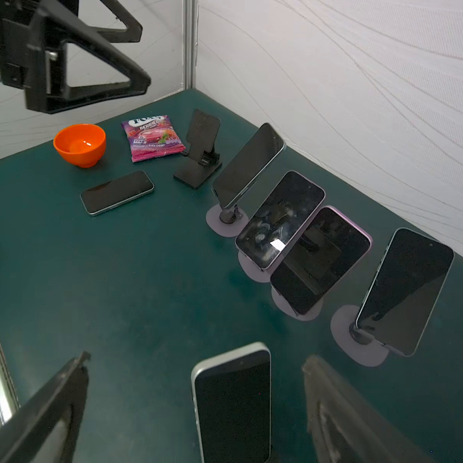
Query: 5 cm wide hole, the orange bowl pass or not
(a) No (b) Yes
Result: a
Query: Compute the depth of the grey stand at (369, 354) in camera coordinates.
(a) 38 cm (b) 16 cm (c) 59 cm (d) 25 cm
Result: a
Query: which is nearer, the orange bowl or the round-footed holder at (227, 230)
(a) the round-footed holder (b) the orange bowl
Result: a
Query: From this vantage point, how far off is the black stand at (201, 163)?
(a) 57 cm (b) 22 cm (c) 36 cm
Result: a
